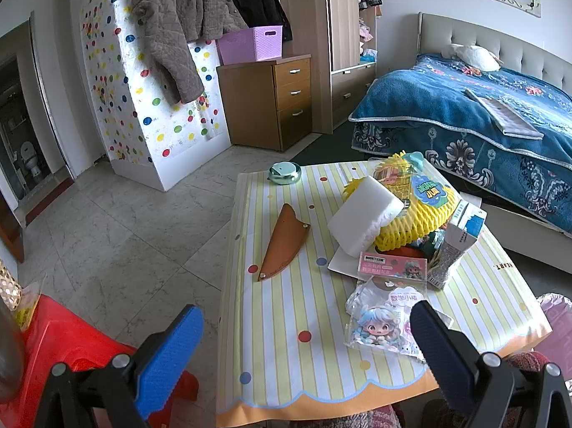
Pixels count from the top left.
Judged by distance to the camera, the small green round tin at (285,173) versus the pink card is farther.
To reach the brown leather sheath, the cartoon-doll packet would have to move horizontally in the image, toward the left.
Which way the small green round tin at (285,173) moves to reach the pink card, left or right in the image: right.
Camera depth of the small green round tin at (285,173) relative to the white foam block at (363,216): farther.
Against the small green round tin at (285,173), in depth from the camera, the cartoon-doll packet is closer.
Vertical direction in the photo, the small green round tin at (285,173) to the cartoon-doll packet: down.
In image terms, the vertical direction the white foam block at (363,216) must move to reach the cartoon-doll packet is down.
